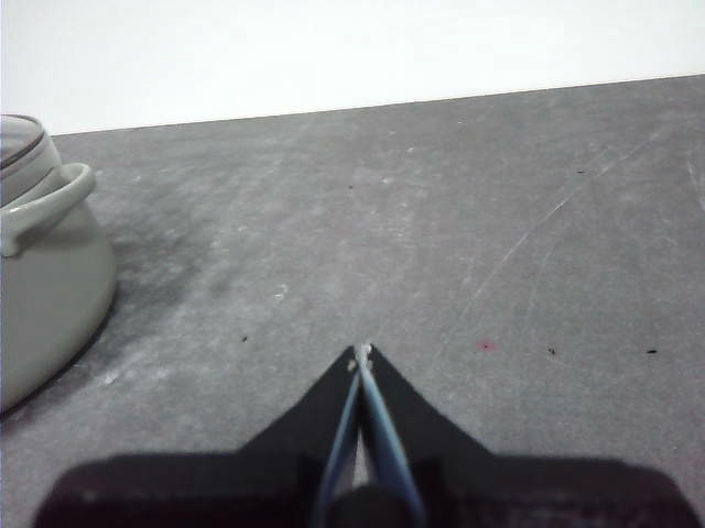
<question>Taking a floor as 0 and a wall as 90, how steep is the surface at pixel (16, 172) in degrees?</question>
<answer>72 deg</answer>
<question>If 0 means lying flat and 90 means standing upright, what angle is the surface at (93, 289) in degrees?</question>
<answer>87 deg</answer>
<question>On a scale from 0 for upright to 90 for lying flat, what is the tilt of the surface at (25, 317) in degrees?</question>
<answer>0 deg</answer>
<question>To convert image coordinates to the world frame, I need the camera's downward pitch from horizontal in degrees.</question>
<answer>33 deg</answer>
